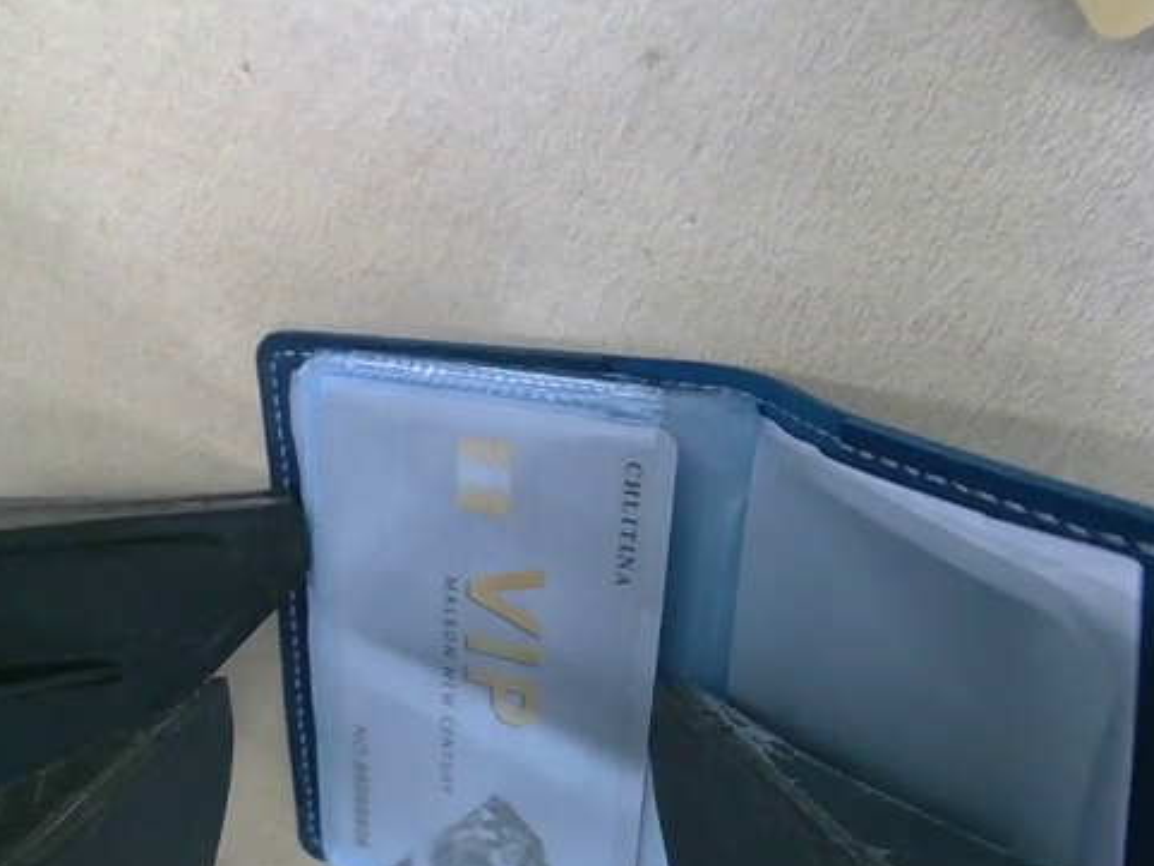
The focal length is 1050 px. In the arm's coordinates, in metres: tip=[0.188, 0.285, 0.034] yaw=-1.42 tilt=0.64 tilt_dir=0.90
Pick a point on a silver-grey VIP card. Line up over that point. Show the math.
Silver-grey VIP card: pixel (490, 500)
Going straight down, the gripper lands at: (480, 665)
Gap right in the picture ≈ 0.001 m
Gap up in the picture ≈ 0.027 m
Picture right, in the arm's axes = (cos(yaw), sin(yaw)) = (cos(-1.42), sin(-1.42)) = (0.150, -0.989)
Picture up, in the arm's axes = (-sin(yaw), cos(yaw)) = (0.989, 0.150)
Move = gap right × picture right + gap up × picture up = 0.001 × (0.150, -0.989) + 0.027 × (0.989, 0.150) = (0.027, 0.003) m
Goal = tip + move = (0.188, 0.285) + (0.027, 0.003) = (0.215, 0.288) m
Distance to move = √(0.027² + 0.003²) = 0.027 m
Already lined up (within 0.02 m)? 0.027 ≥ 0.02, so no
